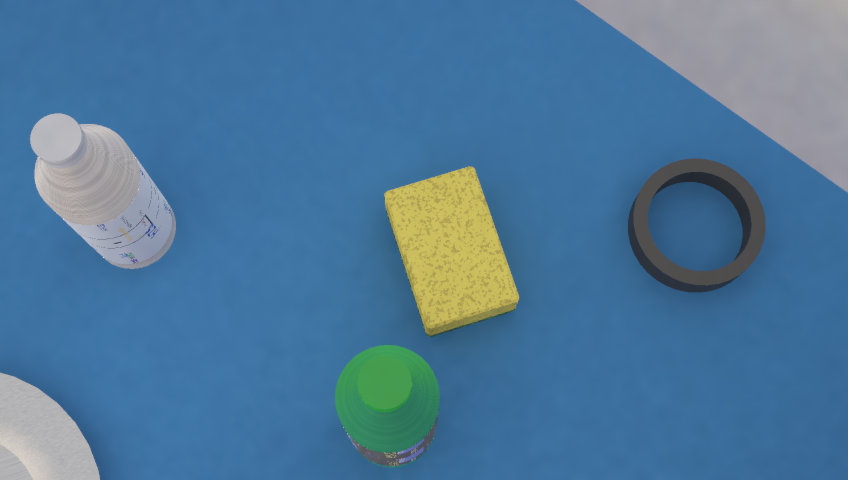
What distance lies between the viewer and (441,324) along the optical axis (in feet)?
2.674

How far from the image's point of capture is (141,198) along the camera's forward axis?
2.512 feet

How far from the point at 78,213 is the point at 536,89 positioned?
364 millimetres

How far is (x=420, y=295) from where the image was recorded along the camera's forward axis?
32.25 inches

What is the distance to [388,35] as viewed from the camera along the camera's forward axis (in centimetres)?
91.1

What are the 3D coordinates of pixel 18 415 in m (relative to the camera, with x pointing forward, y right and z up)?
(0.820, -0.287, -0.124)

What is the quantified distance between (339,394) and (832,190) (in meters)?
0.427

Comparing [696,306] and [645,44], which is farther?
[645,44]

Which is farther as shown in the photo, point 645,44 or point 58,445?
point 645,44

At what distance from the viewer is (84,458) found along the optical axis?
0.809 meters

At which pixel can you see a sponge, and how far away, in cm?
(451, 251), 82.8 cm

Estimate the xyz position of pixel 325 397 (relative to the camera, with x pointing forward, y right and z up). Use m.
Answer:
(0.836, -0.071, -0.114)

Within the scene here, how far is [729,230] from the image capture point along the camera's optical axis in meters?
0.871

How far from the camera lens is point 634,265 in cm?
86.3

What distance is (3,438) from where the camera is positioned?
0.821 metres

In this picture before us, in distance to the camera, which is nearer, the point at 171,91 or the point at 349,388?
the point at 349,388

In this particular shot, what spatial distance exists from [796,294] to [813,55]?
28.3 cm

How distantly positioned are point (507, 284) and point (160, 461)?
277mm
